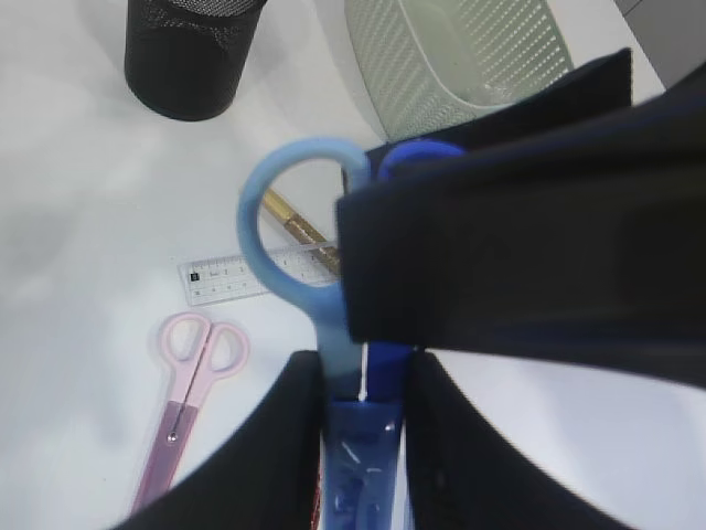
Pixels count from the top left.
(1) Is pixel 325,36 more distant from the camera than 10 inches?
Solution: yes
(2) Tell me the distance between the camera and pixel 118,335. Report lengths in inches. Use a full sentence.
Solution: Seen from the camera, pixel 118,335 lies at a depth of 12.4 inches.
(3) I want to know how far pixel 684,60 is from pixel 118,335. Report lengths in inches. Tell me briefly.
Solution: Straight-line distance, pixel 684,60 to pixel 118,335: 44.9 inches.
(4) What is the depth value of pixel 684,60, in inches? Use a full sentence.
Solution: From where the picture was taken, pixel 684,60 is about 41.4 inches away.
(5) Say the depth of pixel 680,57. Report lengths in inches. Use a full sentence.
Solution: Pixel 680,57 is at a depth of 41.6 inches.
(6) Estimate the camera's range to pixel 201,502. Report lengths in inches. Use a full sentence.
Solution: Pixel 201,502 has a depth from the camera of 2.6 inches.
